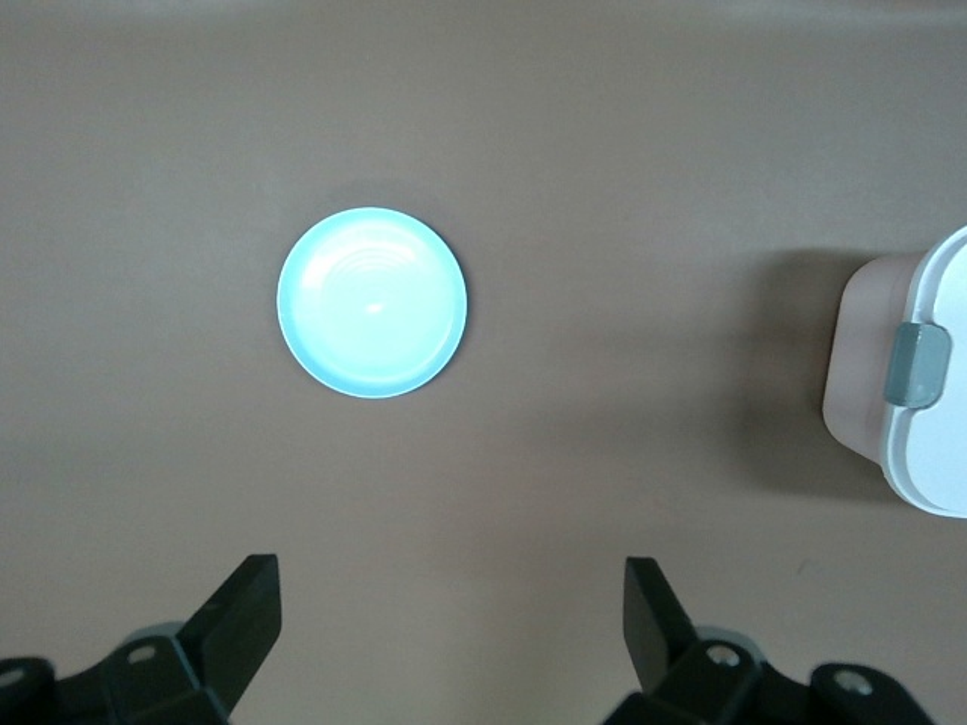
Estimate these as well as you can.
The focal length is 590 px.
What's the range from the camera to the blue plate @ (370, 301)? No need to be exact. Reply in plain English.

About 577mm.

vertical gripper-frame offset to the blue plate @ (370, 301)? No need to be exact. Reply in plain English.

Moving 92mm up aligns it.

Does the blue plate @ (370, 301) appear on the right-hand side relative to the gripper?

nope

